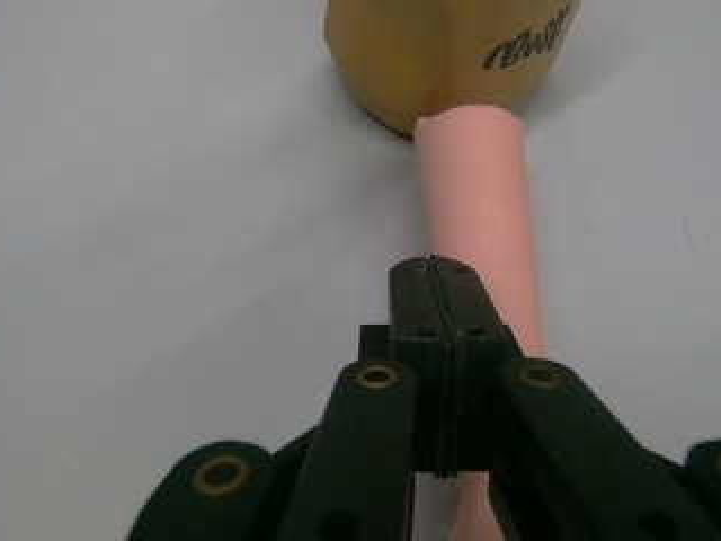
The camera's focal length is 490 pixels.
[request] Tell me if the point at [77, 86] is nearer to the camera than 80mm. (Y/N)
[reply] N
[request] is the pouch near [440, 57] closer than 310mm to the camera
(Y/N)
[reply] Y
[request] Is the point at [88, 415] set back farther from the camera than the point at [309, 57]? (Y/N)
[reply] N
